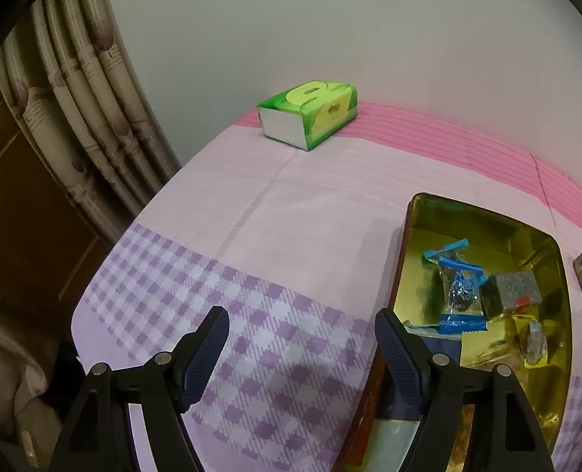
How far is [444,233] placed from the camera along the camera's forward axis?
20.2 centimetres

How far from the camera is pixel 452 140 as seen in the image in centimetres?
29.7

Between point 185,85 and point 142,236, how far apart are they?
510 millimetres

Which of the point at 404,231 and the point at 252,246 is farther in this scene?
the point at 252,246

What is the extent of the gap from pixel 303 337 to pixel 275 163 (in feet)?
0.741

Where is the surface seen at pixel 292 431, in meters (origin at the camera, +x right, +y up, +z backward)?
(0.000, -0.138, -0.129)

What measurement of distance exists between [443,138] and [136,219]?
0.480m

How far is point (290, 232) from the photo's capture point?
0.235 metres

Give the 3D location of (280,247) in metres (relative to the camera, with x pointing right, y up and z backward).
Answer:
(-0.010, -0.011, -0.226)

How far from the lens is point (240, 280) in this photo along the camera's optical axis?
21.1 cm

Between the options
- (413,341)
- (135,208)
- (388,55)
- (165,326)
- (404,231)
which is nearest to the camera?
(413,341)

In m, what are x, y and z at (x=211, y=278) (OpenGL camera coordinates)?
(-0.076, -0.040, -0.218)

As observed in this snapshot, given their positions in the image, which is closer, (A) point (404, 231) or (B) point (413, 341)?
(B) point (413, 341)

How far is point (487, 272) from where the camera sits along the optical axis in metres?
0.171

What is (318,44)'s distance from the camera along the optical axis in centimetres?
33.5

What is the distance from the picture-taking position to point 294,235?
0.233 meters

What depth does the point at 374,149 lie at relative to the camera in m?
0.301

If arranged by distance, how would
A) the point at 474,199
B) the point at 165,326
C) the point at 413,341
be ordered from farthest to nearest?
the point at 474,199 → the point at 165,326 → the point at 413,341

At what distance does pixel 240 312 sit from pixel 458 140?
39.3 cm

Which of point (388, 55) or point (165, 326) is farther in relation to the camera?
point (388, 55)

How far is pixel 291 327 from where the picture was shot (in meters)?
0.178

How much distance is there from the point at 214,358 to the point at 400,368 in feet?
0.239

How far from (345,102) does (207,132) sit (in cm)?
49.8
